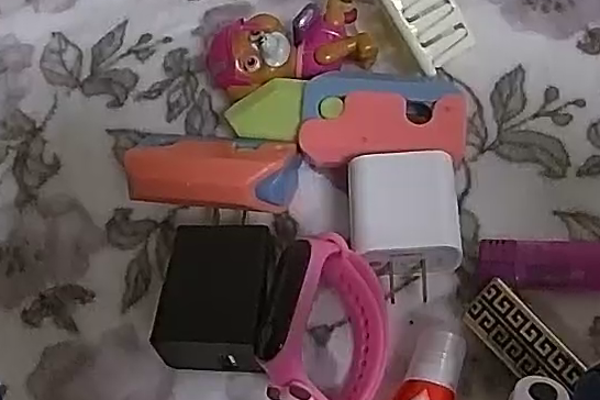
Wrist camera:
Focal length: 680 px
Looking at the image, the white charger @ column 404, row 202 is positioned relative to the purple stick @ column 578, row 266 in this vertical direction: up.
For it to be horizontally centred in the picture, the white comb @ column 424, row 8 would have to travel to the left.
Which way the white comb @ column 424, row 8 moves to reach the purple stick @ column 578, row 266, left or right in the image: right.
Toward the purple stick @ column 578, row 266, the white comb @ column 424, row 8 must move in the image in this vertical direction: down.
Carrying the white comb @ column 424, row 8 to the black charger @ column 210, row 312 means a horizontal move to the left in the frame.
Shifting the pink watch @ column 325, row 343 onto where the black charger @ column 210, row 312 is means going, along the camera's axes, 43 mm left, 16 mm up and 17 mm back.
For the white charger @ column 404, row 202 to get to the black charger @ column 210, row 312, it must be dragged across the image to the left.
